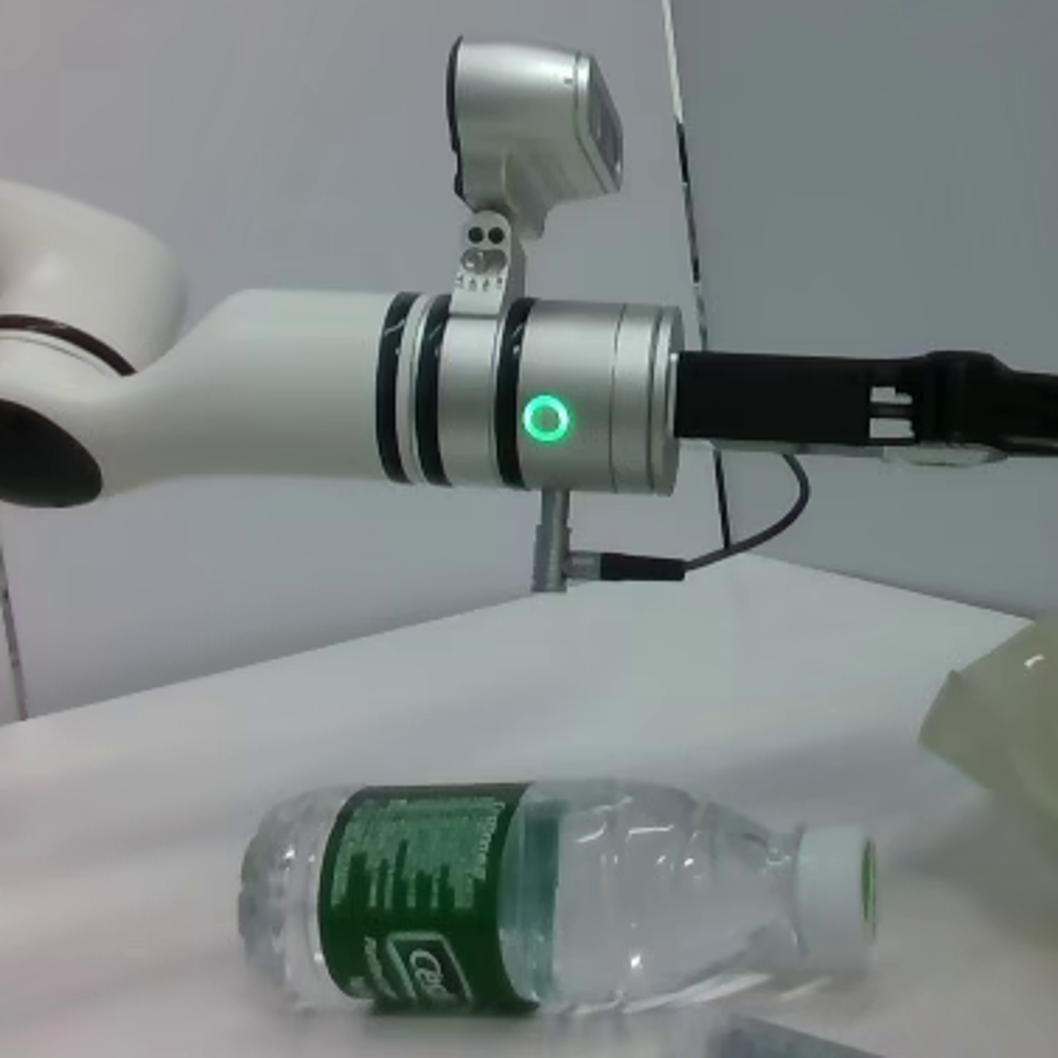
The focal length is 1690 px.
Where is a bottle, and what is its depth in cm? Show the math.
Position in the image: (548, 896)
Endpoints: (239, 896), (874, 896)
Apparent span = 874 - 239 = 635 px
Actual span ≈ 17.9 cm
Distance = focal length × actual span / apparent span = 1690 × 17.9 / 635 = 47.6 cm
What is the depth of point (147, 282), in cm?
53.8
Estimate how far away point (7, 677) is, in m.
0.863
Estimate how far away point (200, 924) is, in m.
0.566
